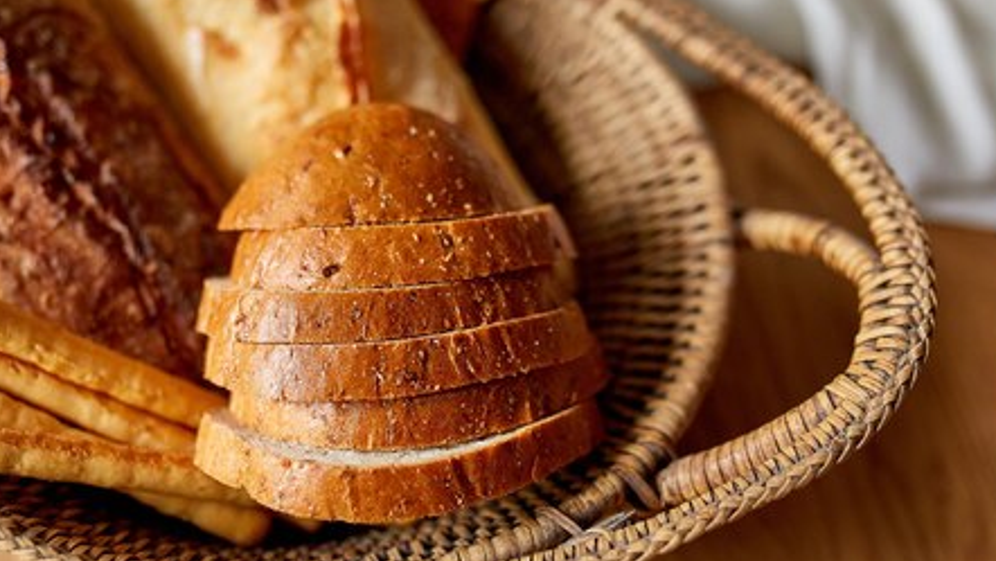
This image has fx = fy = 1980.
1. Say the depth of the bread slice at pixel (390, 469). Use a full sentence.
The bread slice at pixel (390, 469) lies at roughly 19.6 inches from the camera.
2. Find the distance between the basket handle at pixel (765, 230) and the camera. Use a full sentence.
The z-distance from the camera to the basket handle at pixel (765, 230) is 22.6 inches.
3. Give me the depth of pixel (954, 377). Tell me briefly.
The depth at pixel (954, 377) is 24.7 inches.
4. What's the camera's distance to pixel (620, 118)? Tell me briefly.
Along the camera's viewing axis, pixel (620, 118) is 24.7 inches out.
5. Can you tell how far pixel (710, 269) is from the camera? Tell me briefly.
In camera coordinates, pixel (710, 269) has a depth of 22.6 inches.
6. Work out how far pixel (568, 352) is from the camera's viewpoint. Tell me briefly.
The distance from the camera to pixel (568, 352) is 20.7 inches.
